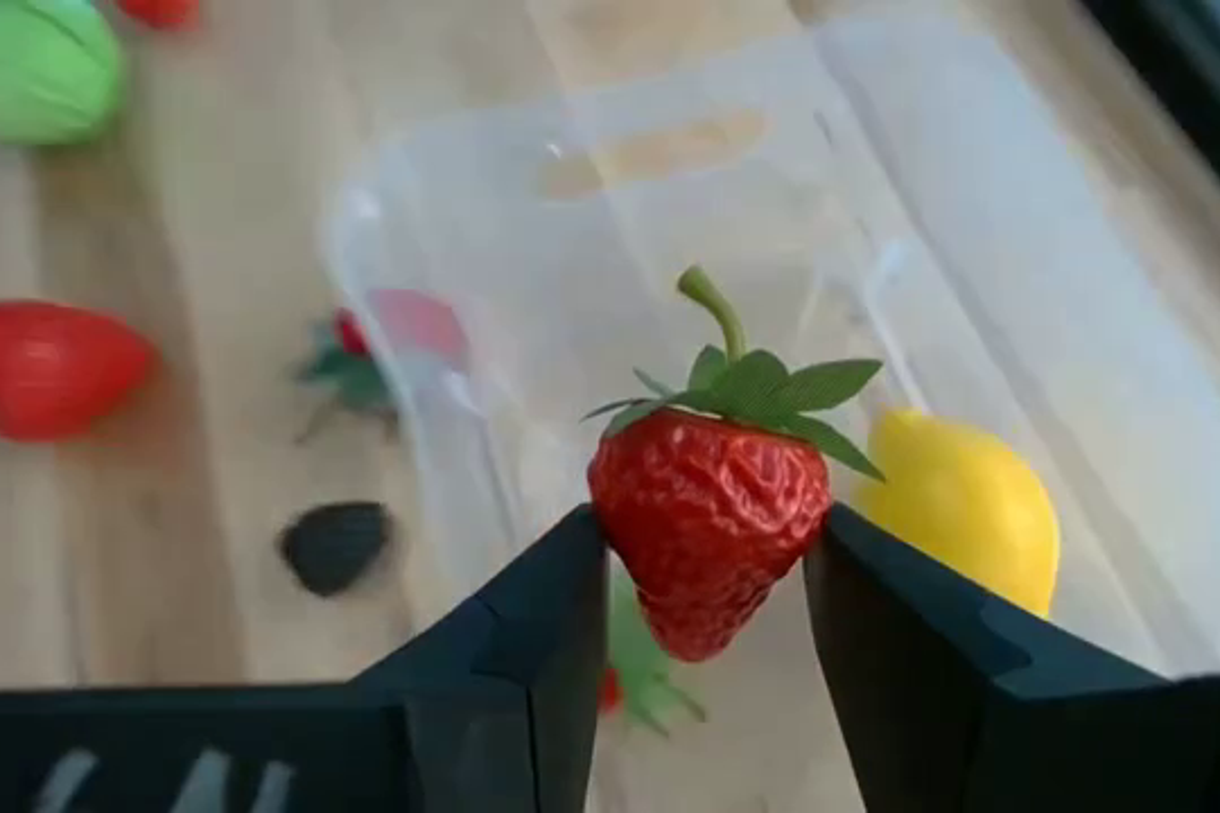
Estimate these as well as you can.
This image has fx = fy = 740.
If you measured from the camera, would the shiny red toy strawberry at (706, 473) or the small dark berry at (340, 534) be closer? The shiny red toy strawberry.
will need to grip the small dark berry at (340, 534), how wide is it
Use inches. 1.0 in.
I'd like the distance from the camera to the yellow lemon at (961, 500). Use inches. 6.3 in.
